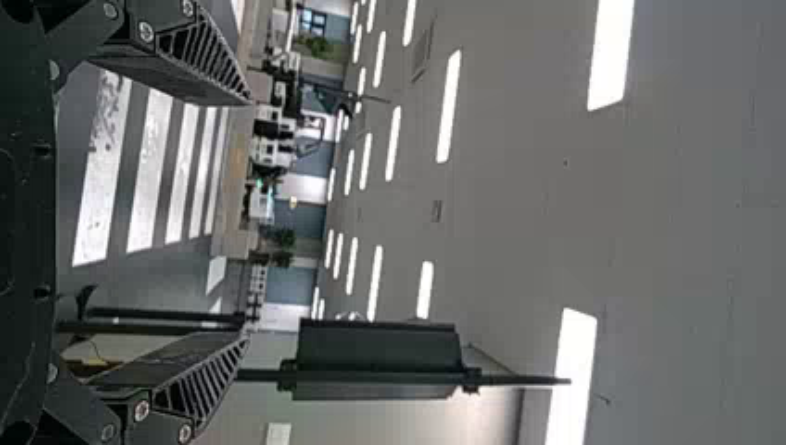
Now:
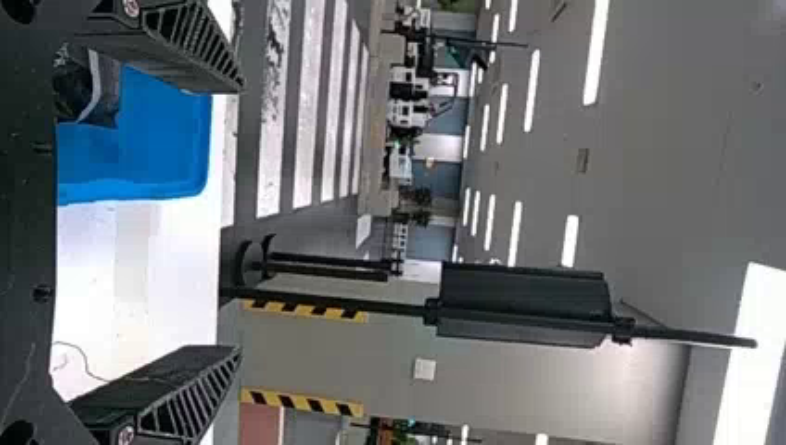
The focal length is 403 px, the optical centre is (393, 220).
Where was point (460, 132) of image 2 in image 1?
[325, 175]
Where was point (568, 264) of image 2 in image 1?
[423, 312]
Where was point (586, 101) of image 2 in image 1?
[440, 158]
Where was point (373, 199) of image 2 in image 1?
[229, 239]
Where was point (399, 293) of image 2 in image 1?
[251, 355]
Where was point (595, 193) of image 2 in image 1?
[447, 243]
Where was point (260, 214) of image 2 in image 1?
[79, 260]
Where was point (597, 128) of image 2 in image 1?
[449, 184]
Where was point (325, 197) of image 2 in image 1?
[170, 238]
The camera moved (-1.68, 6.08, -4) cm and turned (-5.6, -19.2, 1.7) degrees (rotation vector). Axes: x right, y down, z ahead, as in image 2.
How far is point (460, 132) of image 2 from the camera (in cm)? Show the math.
Same point in image 1: (325, 175)
Lens distortion: small
Corrected for the turn = (325, 175) rotated by (5.6, 19.2, -1.7) degrees = (459, 134)
Parallax in y = 134 - 132 = 2 px, too small to triangulate
Estimated depth: about 1104.7 cm
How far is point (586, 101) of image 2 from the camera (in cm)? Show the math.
Same point in image 1: (440, 158)
Lens distortion: small
Corrected for the turn = (440, 158) rotated by (5.6, 19.2, -1.7) degrees = (588, 104)
Parallax in y = 104 - 101 = 3 px, too small to triangulate
Estimated depth: about 406.2 cm
